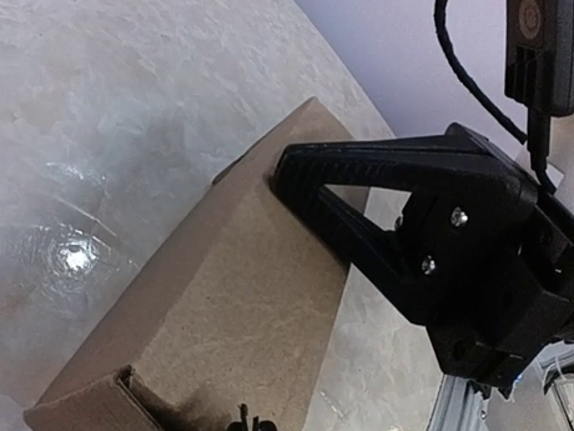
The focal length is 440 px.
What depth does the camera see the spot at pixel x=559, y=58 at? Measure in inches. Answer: Approximately 4.6 in.
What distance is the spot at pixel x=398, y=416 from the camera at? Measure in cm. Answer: Close to 30.6 cm.
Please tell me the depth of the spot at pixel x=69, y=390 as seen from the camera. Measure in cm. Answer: Roughly 10.6 cm.
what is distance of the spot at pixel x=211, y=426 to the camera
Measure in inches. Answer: Close to 3.7 in.
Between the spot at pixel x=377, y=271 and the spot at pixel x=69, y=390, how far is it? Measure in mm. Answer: ~106 mm
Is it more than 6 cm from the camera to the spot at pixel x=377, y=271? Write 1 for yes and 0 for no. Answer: 1
